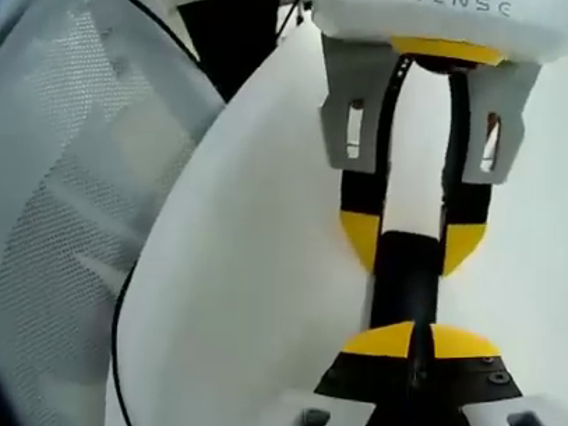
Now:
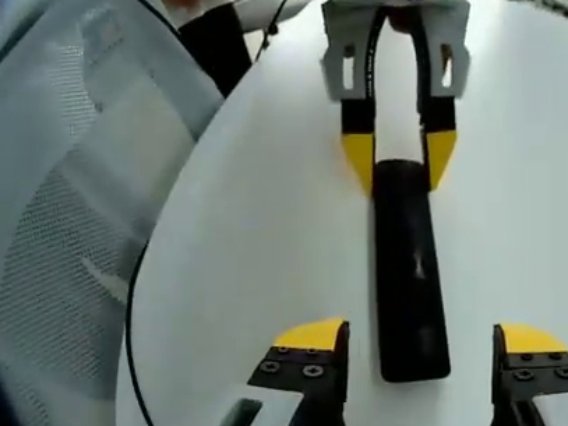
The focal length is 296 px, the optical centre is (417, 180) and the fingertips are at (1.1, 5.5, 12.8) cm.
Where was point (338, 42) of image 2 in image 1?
[342, 92]
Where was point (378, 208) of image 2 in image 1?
[377, 287]
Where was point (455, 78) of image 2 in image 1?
[499, 159]
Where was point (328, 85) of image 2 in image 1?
[326, 146]
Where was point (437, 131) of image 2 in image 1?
[461, 224]
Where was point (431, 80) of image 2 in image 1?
[467, 159]
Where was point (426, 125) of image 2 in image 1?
[449, 209]
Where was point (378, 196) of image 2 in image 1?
[380, 275]
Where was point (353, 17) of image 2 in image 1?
[366, 57]
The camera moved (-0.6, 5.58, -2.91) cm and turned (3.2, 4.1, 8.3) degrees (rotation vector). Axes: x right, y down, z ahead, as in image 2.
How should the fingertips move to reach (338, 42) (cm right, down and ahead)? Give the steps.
Same point in image 1: (342, 92)
Lens distortion: too large to triangulate
Depth by eye ≈ 16.0 cm
Right of the camera ≈ -4.7 cm
Down from the camera ≈ -8.3 cm
Offset = (right, down, depth) - fingertips = (-4.7, -8.3, 16.0) - (1.1, 5.5, 12.8) = (-5.8, -13.8, 3.2) cm
Is that point where the fingertips would close? no
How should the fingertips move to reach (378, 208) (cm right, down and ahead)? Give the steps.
Same point in image 1: (377, 287)
Lens distortion: small
Corrected for the turn = (377, 287) rotated by (-3.2, -4.1, -8.3) degrees = (372, 314)
Parallax in y = 314 - 208 = 106 px
Pixels from centre = 314 - 180 = 134 px
Depth = (focal length * move down - pixels from centre * move ahead) / parallax = (296 * 5.58 - 134 * (-2.91)) / 106 = (1651.68 - (-389.94)) / 106 = 2041.62 / 106 = 19.3 cm
Right of the camera = (x - centre x) * depth / focal length = (378 - 417) * 19.3 / 296 = -2.5 cm
Down from the camera = (y - centre y) * depth / focal length = (208 - 180) * 19.3 / 296 = 1.8 cm
Offset = (right, down, depth) - fingertips = (-2.5, 1.8, 19.3) - (1.1, 5.5, 12.8) = (-3.6, -3.7, 6.5) cm
Is that point where the fingertips would close? no
